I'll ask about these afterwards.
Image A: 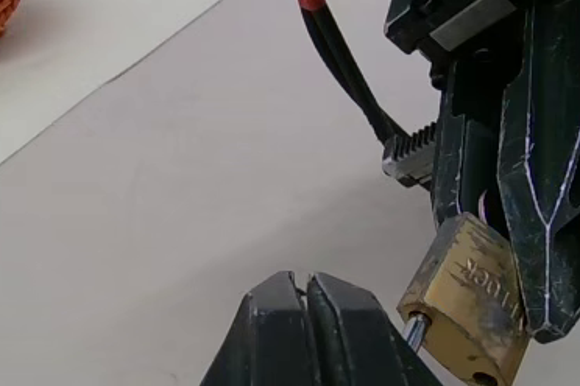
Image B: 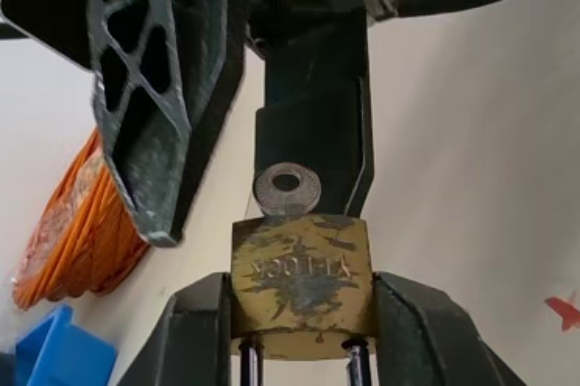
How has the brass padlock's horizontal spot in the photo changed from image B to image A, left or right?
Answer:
right
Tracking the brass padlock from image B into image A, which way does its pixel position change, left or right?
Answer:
right
